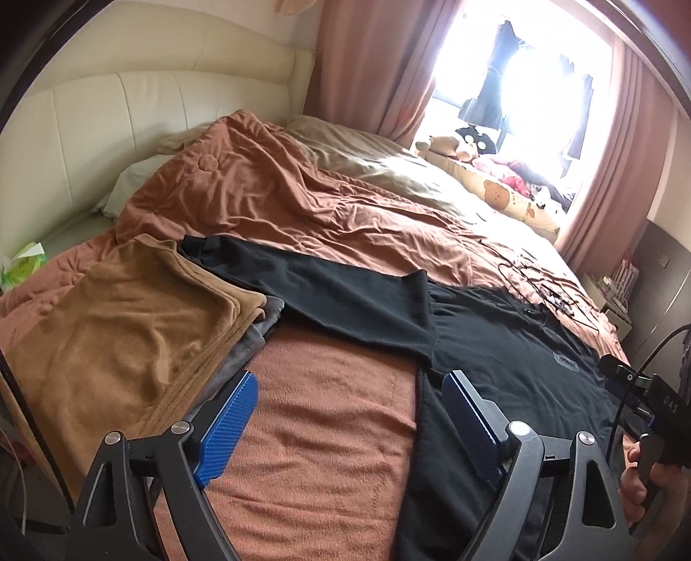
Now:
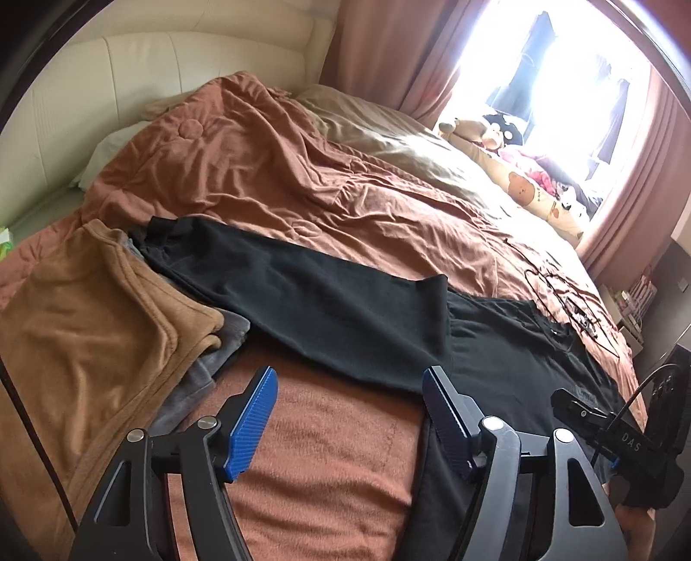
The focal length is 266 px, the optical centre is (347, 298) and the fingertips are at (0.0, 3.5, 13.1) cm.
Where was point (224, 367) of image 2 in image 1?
[265, 336]
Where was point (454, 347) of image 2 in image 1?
[437, 322]
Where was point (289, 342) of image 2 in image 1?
[311, 317]
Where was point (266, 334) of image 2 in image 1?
[294, 311]
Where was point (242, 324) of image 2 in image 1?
[279, 303]
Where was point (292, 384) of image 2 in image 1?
[316, 347]
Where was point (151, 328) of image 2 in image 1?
[218, 302]
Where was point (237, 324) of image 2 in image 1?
[275, 303]
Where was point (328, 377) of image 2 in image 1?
[342, 341]
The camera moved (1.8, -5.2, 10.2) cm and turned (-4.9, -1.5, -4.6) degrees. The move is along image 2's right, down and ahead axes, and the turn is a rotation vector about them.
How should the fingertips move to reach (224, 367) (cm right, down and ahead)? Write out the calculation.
Same point in image 1: (265, 336)
Lens distortion: too large to triangulate
Depth by eye ~ 22.3 cm
Right of the camera ~ -11.4 cm
Down from the camera ~ 6.4 cm
From the fingertips = (right, down, depth) - fingertips = (-11.4, 6.4, 22.3) - (0.0, 3.5, 13.1) = (-11.4, 2.9, 9.2) cm
Between the fingers? no
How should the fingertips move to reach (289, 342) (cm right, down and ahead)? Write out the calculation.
Same point in image 1: (311, 317)
Lens distortion: small
Without the rotation = (311, 317) rotated by (4.9, 1.5, 4.6) degrees = (318, 292)
Disparity in y = 292 - 342 = -50 px
Pixels from centre = 292 - 298 = -6 px
Depth = (focal length * move down - pixels from centre * move ahead) / disparity = (266 * (-5.2) - (-6) * 10.2) / (-50) = (-1383.2 - (-61.2)) / (-50) = -1322 / (-50) = 26.4 cm
Right of the camera ~ -5.9 cm
Down from the camera ~ 4.5 cm
From the fingertips = (right, down, depth) - fingertips = (-5.9, 4.5, 26.4) - (0.0, 3.5, 13.1) = (-5.9, 1.0, 13.3) cm
Between the fingers? no
